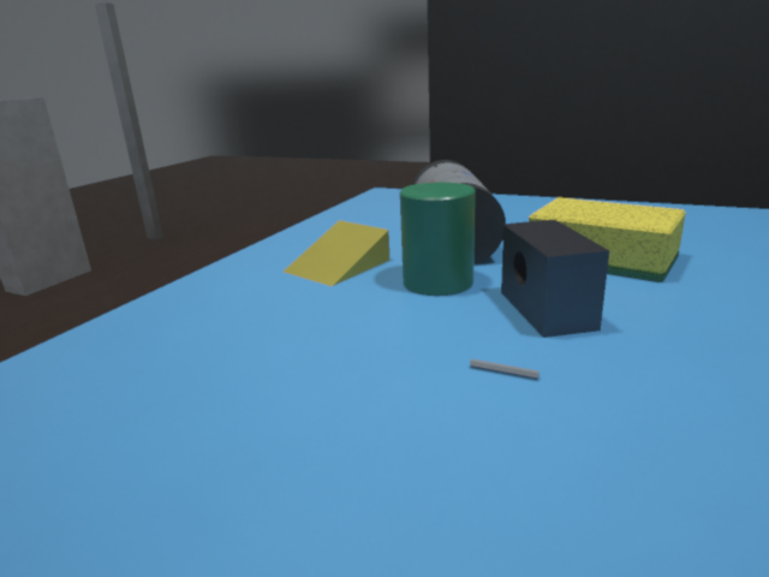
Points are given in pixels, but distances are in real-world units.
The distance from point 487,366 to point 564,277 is 68mm.
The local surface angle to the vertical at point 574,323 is 0 deg.
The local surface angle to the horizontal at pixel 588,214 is 0 deg.
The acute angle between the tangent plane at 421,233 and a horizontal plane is 90 deg.
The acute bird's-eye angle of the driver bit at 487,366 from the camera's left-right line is 25 deg.
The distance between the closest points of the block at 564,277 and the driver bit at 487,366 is 42mm.
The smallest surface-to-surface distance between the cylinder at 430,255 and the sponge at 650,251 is 56mm.
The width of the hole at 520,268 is 21mm.
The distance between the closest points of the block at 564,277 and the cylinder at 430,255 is 22mm.
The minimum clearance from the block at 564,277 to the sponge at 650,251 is 43mm.
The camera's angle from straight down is 67 deg.
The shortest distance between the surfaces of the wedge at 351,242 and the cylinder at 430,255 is 35mm.
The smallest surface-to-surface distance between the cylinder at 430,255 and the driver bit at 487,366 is 92mm.
